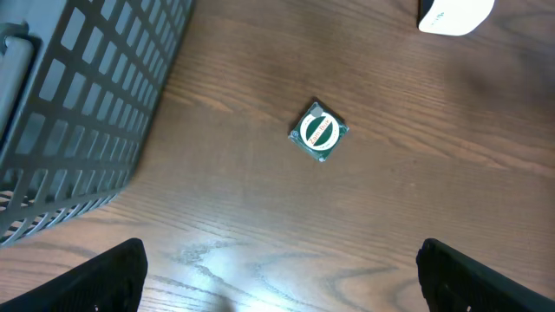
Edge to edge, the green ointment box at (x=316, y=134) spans 6 cm.
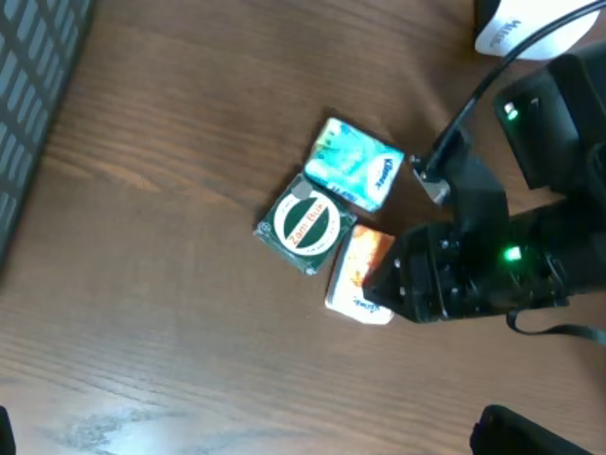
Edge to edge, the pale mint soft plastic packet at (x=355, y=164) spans 7 cm.
